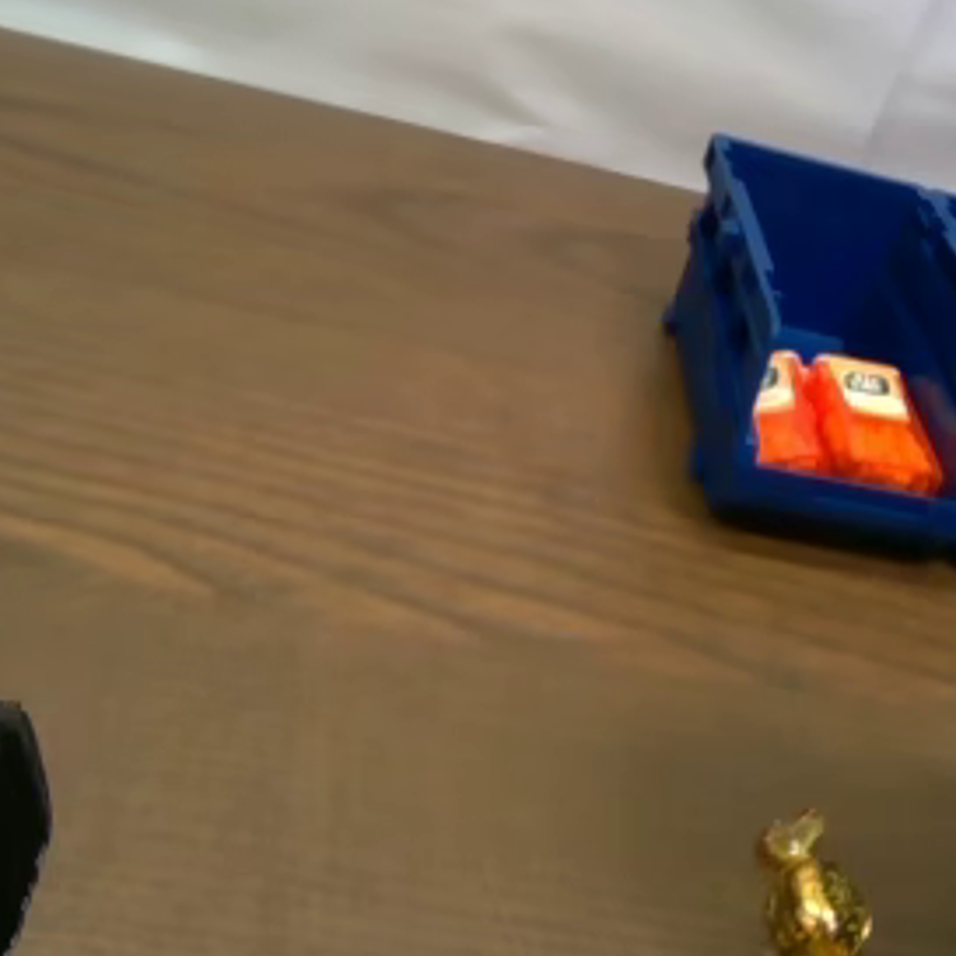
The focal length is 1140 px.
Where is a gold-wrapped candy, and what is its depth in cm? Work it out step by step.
Pixel: (814, 908)
Endpoints: (773, 931), (860, 893)
Apparent size = √((860 − 773)² + (931 − 893)²) = 95 px
Physical size ≈ 2.4 cm
Depth = focal length × physical size ÷ apparent size = 1140 × 2.4 ÷ 95 = 28.8 cm
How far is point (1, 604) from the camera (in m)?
0.294
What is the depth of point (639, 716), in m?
0.316
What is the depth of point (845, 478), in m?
0.396
